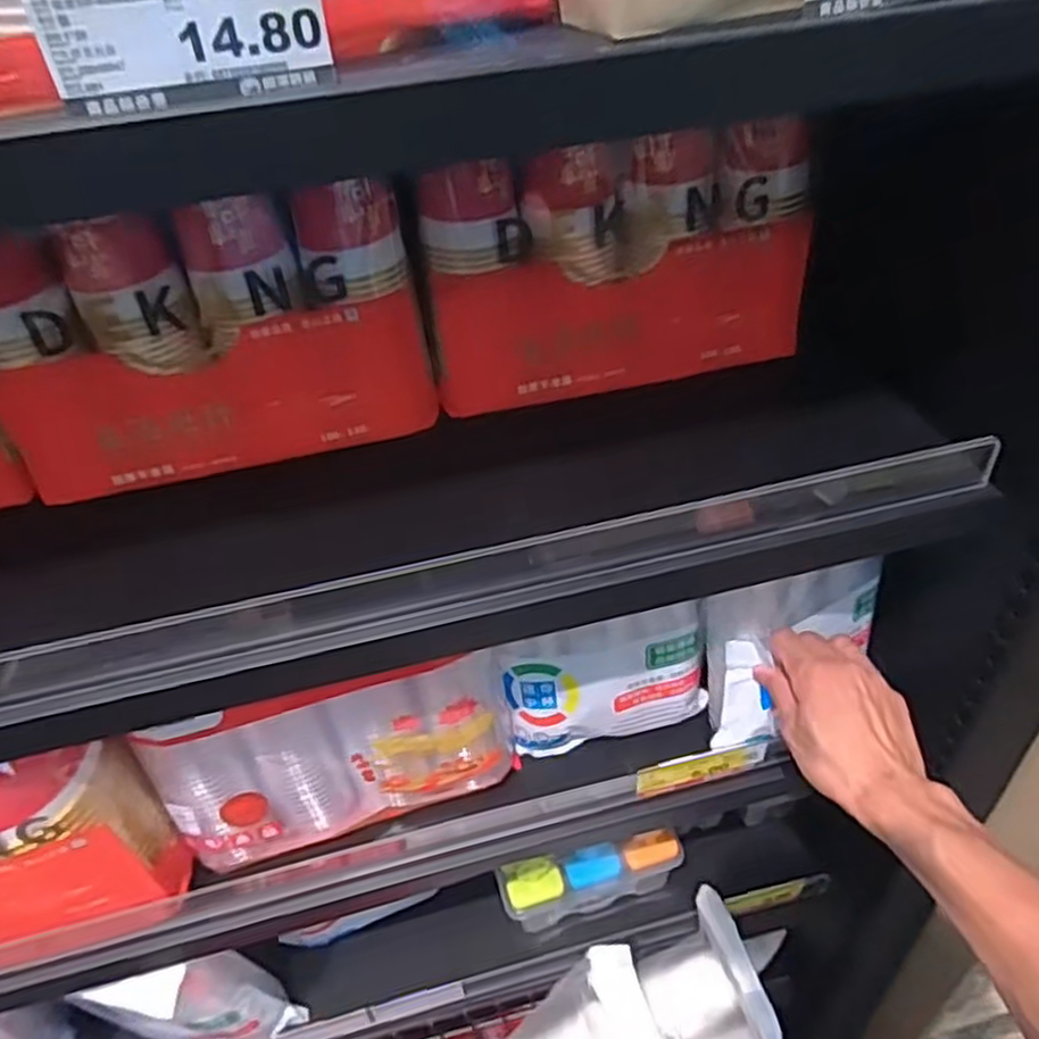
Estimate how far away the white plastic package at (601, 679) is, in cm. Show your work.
Edges: (506, 706), (703, 659)
True size ≈ 16.6 cm
Size in the image = √((703 − 506)² + (706 − 659)²) = 203 px
Focal length ≈ 810 px
Depth = focal length × true size / size in the image = 810 × 16.6 / 203 = 66.2 cm
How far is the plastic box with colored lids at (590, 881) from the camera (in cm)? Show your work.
Edges: (502, 902), (684, 856)
True size ≈ 20.0 cm
Size in the image = √((684 − 502)² + (902 − 856)²) = 188 px
Depth = focal length × true size / size in the image = 810 × 20.0 / 188 = 86.2 cm
